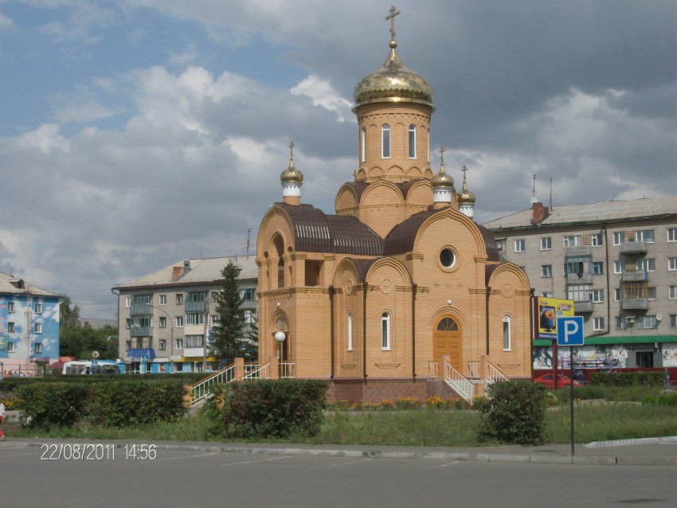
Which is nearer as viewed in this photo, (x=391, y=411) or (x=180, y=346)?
(x=391, y=411)

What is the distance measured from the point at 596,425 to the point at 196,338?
180ft

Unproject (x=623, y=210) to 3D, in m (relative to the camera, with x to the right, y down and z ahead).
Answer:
(18.38, -2.80, 63.69)

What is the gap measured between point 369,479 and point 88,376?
1459 inches

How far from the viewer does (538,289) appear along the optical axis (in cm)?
6538

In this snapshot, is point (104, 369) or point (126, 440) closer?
point (126, 440)

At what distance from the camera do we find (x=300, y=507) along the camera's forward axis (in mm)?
10812

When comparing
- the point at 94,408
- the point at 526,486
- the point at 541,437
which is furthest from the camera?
the point at 94,408

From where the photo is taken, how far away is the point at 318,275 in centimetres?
3519

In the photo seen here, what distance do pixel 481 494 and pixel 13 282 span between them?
6962 cm

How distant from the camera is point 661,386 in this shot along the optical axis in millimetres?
36312

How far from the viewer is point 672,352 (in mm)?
58656

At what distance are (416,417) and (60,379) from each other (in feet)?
98.7

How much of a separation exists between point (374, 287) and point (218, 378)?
6959mm

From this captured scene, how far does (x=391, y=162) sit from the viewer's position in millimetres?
37125

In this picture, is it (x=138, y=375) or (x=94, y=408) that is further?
(x=138, y=375)

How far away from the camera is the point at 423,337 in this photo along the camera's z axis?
1318 inches

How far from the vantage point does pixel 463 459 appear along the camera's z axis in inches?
643

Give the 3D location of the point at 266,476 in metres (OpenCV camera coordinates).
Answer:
(-1.02, 3.16, 14.02)

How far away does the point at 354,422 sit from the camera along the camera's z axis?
861 inches

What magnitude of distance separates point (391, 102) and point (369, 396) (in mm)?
11368

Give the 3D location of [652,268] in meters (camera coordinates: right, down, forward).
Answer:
(19.40, 0.91, 60.91)

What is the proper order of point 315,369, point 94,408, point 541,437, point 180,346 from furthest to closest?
point 180,346
point 315,369
point 94,408
point 541,437
